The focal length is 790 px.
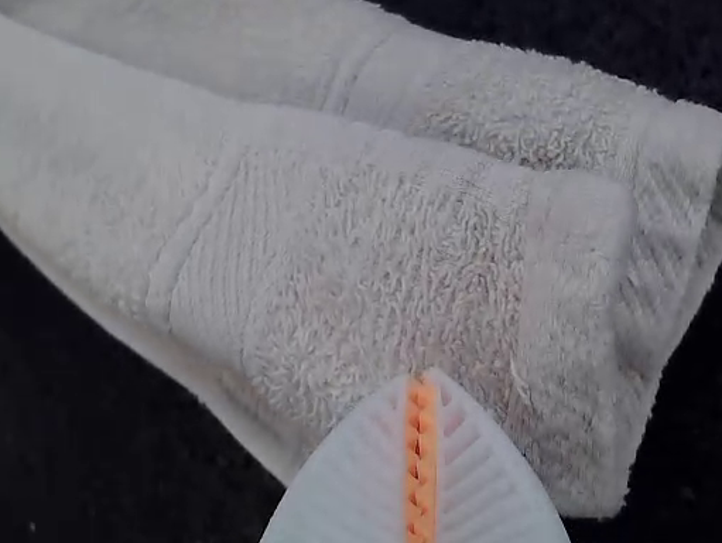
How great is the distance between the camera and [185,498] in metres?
0.19

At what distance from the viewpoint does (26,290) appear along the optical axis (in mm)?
240

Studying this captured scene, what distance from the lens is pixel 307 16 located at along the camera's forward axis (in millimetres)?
170

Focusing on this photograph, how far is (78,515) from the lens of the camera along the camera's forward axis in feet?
0.69

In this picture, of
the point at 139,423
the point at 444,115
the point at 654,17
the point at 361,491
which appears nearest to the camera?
the point at 361,491

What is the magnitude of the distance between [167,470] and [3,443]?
0.253 ft

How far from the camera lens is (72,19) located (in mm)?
219

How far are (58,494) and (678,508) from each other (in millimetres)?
176

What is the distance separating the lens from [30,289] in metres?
0.24

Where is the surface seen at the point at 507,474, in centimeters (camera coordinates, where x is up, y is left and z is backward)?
(-2.7, -1.9, -10.0)

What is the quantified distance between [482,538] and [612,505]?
3.6 cm

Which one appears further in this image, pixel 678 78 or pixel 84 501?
pixel 84 501

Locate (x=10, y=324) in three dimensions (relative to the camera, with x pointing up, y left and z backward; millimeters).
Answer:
(-18, 121, -241)

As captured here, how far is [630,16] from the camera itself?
172 mm

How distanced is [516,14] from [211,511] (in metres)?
0.15

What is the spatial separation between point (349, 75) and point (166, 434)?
0.11 m

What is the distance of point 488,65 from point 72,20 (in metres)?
0.14

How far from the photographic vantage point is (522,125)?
5.42 inches

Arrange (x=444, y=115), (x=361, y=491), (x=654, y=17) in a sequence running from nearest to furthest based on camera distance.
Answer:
(x=361, y=491), (x=444, y=115), (x=654, y=17)

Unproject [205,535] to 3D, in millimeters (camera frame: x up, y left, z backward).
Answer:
(-68, 41, -188)

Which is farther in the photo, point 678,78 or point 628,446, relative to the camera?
point 678,78

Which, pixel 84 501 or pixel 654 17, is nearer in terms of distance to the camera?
pixel 654 17

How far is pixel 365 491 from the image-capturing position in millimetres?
102
